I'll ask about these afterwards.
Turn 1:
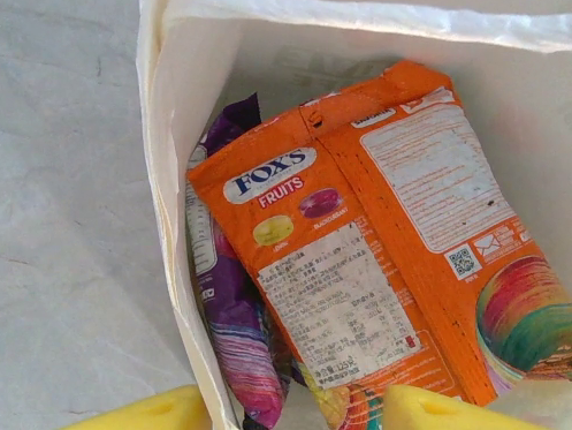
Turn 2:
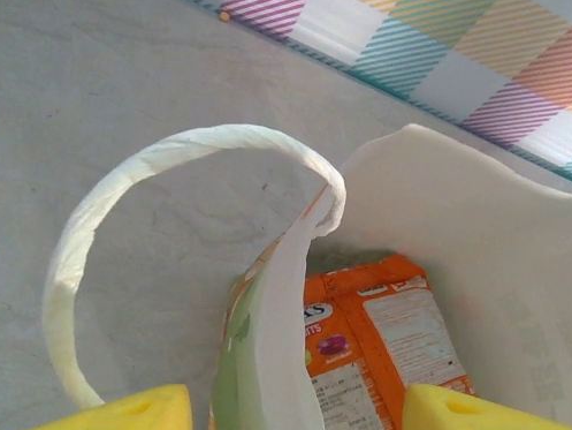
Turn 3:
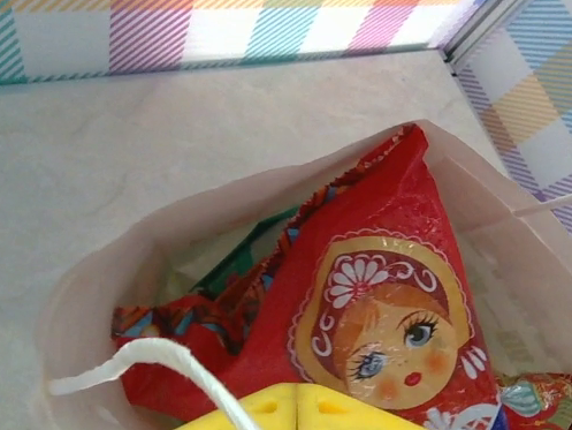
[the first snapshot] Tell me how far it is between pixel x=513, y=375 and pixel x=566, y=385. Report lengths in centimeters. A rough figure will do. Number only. 4
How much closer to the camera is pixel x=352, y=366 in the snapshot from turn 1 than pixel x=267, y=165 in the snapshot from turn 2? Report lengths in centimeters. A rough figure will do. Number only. 29
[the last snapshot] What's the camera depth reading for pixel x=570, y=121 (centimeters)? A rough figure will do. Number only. 70
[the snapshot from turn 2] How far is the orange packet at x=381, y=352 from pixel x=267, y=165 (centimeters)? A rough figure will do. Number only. 26
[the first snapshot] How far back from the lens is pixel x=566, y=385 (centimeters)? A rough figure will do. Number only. 19
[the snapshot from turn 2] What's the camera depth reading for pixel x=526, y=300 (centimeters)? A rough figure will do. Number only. 26
